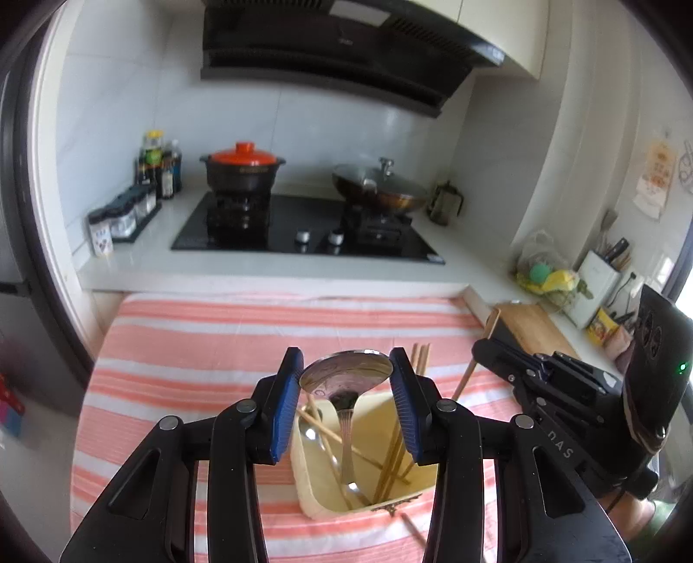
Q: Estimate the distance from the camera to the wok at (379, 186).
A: The depth of the wok at (379, 186) is 26.9 inches.
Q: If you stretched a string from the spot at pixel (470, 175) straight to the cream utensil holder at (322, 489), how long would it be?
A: A straight line from the spot at pixel (470, 175) to the cream utensil holder at (322, 489) would be 44.7 inches long.
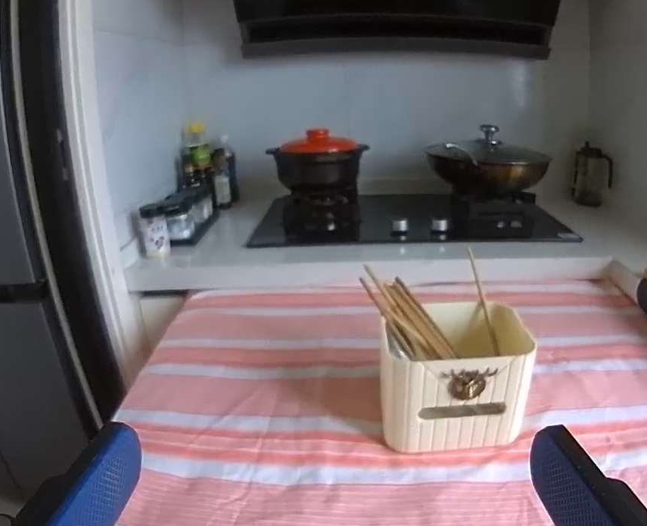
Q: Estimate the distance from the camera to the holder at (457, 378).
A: The depth of the holder at (457, 378) is 17.5 inches.
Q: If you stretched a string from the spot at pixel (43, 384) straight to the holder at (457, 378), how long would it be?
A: A straight line from the spot at pixel (43, 384) to the holder at (457, 378) would be 38.9 inches long.
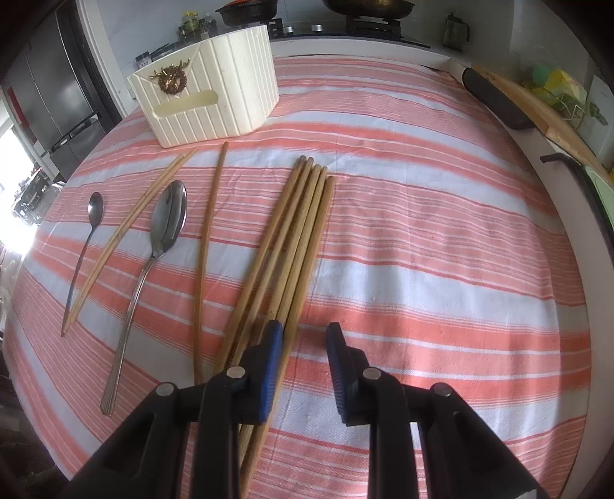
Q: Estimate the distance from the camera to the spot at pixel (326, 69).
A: The depth of the spot at pixel (326, 69) is 13.7 inches.
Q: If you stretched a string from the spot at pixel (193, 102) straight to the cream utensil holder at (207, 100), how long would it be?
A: A straight line from the spot at pixel (193, 102) to the cream utensil holder at (207, 100) would be 0.7 inches long.
